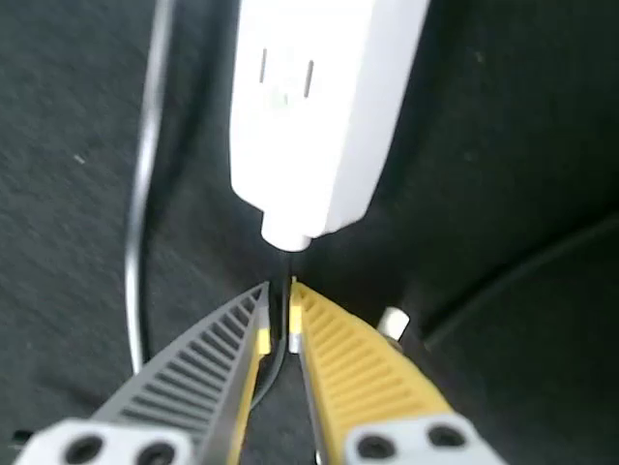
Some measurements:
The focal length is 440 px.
Distance of the white outlet socket at pixel (319, 108) from the lens (cm)?
Answer:
8.0 cm.
What's the depth of point (191, 232) in this frame (cm)?
Answer:
10.8 cm.
Quick one: depth of point (190, 128) (cm)?
Answer:
10.0 cm.
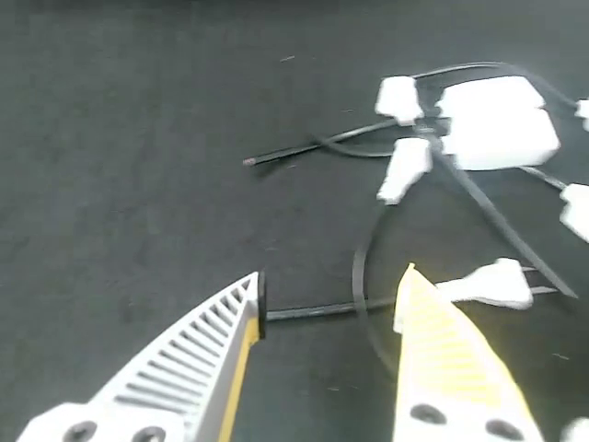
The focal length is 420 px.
Distance of point (178, 49) from the lens (cm)?
Answer:
31.4 cm.
What's the depth of point (567, 343) in this frame (cm)?
Answer:
20.8 cm.
Quick one: depth of point (143, 242) (cm)?
Answer:
23.4 cm.
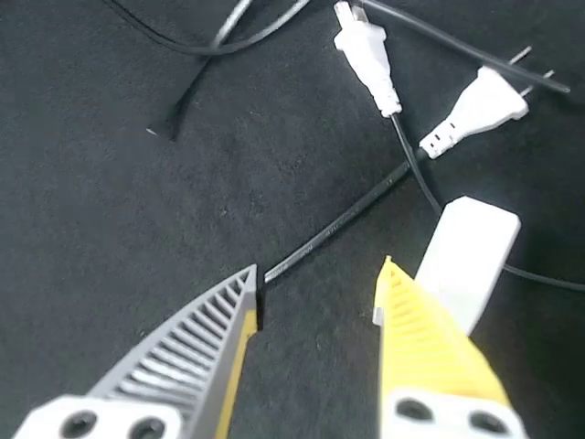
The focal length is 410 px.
Distance of the black table at pixel (110, 182) from the lens (cm)?
Answer:
22.3 cm.
What's the depth of point (132, 273) in this frame (cm)?
Answer:
21.4 cm.
Quick one: depth of the white socket block at pixel (469, 247) (cm)?
Answer:
15.4 cm.
